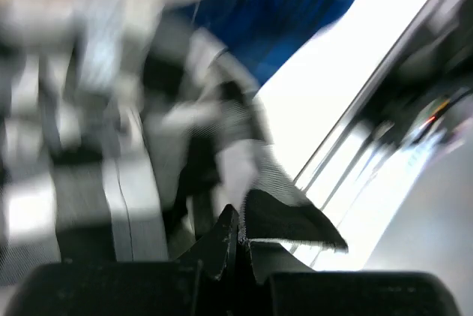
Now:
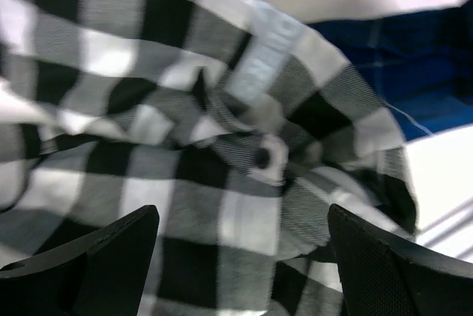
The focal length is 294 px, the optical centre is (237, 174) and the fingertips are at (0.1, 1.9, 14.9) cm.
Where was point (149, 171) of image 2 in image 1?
[32, 183]
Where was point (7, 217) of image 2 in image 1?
out of view
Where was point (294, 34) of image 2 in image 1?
[115, 6]
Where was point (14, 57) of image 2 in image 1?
out of view
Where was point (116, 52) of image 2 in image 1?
out of view
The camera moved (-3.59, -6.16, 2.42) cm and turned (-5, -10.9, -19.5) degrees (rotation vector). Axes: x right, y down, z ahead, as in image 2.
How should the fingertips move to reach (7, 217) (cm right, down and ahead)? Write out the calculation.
Match in image 1: out of view, so can't triangulate
Estimated depth ≈ 17.9 cm
Right of the camera ≈ -14.2 cm
Down from the camera ≈ 2.6 cm
From the fingertips = (right, down, depth) − fingertips = (-14.2, 2.6, 17.9) − (0.1, 1.9, 14.9) = (-14.3, 0.7, 3.0) cm
If I closed now, would that point be between the fingertips? no
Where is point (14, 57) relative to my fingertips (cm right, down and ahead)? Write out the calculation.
Match in image 1: out of view, so can't triangulate
Estimated depth ≈ 21.8 cm
Right of the camera ≈ -16.8 cm
Down from the camera ≈ -8.8 cm
From the fingertips = (right, down, depth) − fingertips = (-16.8, -8.8, 21.8) − (0.1, 1.9, 14.9) = (-16.9, -10.7, 6.9) cm
If I closed now, would that point be between the fingertips? no
